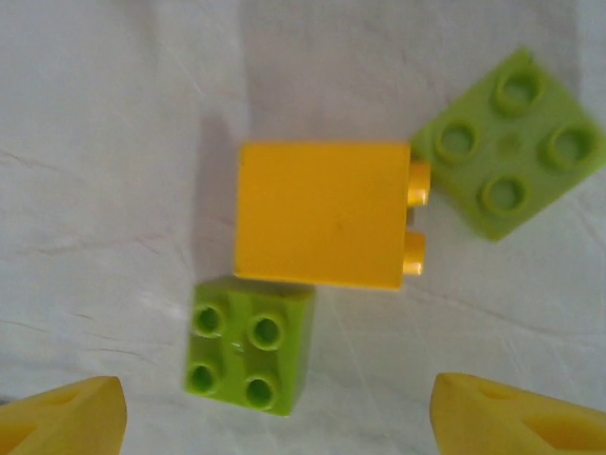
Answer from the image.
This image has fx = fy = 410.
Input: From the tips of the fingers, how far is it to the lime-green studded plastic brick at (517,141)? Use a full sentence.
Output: Distance from the claw tips to the lime-green studded plastic brick at (517,141) is estimated at 8 cm.
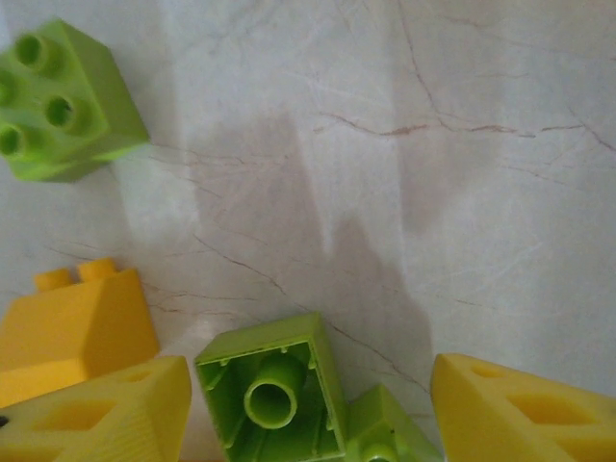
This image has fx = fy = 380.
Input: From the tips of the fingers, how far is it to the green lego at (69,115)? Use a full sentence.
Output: Distance from the claw tips to the green lego at (69,115) is estimated at 9 cm.
